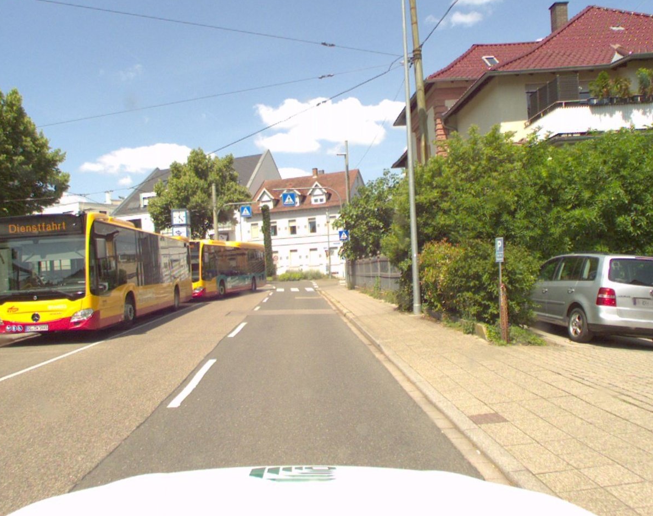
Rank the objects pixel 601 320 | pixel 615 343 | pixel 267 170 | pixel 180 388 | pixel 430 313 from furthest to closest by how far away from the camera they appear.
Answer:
pixel 267 170, pixel 430 313, pixel 615 343, pixel 601 320, pixel 180 388

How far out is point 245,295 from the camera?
30.6 meters

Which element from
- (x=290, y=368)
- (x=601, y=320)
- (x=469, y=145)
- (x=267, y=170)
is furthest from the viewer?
(x=267, y=170)

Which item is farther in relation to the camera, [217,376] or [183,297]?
[183,297]

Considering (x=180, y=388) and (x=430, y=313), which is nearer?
(x=180, y=388)

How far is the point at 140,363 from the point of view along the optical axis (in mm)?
8682

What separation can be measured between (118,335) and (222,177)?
32169 mm

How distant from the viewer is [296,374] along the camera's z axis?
7576 mm

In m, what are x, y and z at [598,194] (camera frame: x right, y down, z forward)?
(6.37, -1.48, 13.17)

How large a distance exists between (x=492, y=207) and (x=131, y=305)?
9.68 meters

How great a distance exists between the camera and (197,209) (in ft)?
137

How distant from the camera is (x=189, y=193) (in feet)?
136

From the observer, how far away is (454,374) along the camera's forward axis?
7121 mm

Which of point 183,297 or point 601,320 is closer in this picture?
point 601,320

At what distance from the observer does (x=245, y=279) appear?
31.2 meters

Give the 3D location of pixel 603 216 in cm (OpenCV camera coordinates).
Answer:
(652, -98, 1325)

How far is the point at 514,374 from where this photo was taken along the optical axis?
688 cm

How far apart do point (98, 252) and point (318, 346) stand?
18.3 ft

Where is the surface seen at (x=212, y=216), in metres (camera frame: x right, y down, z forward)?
(-9.54, -3.37, 43.10)

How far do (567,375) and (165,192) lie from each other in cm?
4318

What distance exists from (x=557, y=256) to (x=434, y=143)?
4794mm

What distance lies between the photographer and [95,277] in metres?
12.4

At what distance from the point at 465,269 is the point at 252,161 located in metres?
66.2
